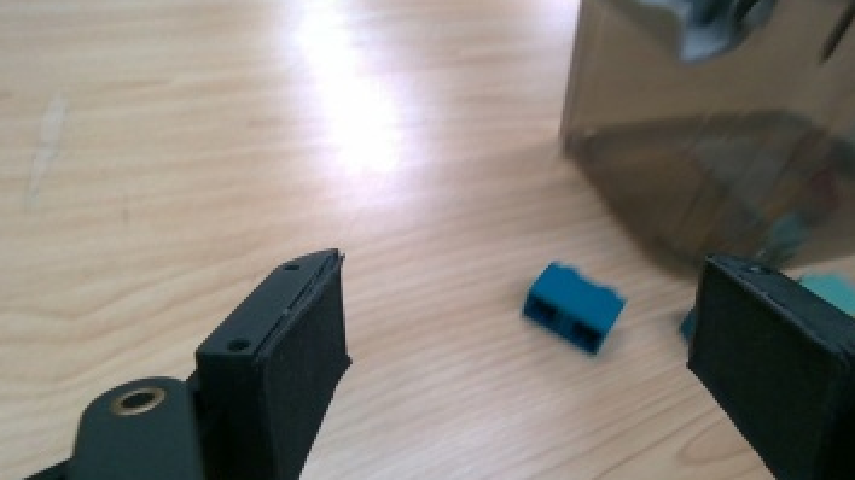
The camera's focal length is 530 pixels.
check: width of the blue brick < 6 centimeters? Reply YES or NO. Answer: YES
